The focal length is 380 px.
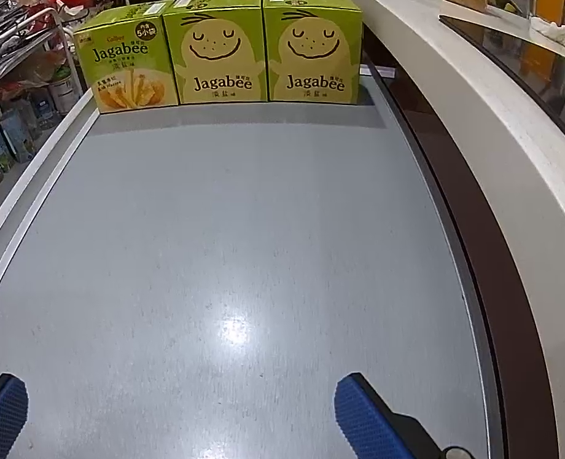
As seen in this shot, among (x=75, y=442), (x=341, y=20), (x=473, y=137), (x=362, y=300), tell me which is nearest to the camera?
(x=75, y=442)

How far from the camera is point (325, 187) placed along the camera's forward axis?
30.8cm

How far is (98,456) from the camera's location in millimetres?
153

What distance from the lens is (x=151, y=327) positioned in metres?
0.212

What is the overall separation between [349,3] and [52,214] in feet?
1.212

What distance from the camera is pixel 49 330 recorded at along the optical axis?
205mm

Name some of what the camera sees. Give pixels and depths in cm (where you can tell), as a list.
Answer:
- white kitchen counter [540, 207]
- grey table [202, 231]: 27.0 cm

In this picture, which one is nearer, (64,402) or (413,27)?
(64,402)

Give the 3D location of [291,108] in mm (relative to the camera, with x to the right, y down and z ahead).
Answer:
(15, -133, 404)

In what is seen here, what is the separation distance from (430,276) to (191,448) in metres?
0.187

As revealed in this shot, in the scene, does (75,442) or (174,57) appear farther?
(174,57)

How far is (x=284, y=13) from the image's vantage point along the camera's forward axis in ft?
1.111

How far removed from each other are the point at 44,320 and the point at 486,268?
0.285m

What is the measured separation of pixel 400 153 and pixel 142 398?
30.4 cm

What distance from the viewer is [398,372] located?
0.199 m

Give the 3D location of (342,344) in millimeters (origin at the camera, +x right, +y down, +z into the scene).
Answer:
(37, 65, 211)

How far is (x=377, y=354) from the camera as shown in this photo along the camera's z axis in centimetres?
20.7

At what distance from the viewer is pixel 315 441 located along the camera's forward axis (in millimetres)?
170
